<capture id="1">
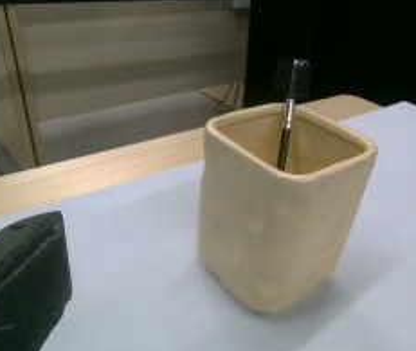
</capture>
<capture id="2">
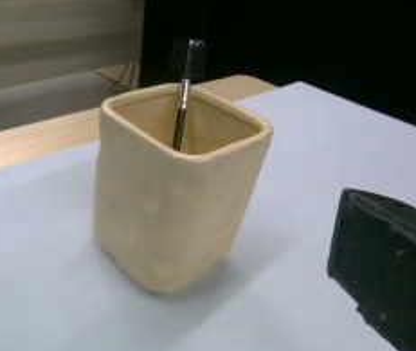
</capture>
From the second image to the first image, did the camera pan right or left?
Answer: left
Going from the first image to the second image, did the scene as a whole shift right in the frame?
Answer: no
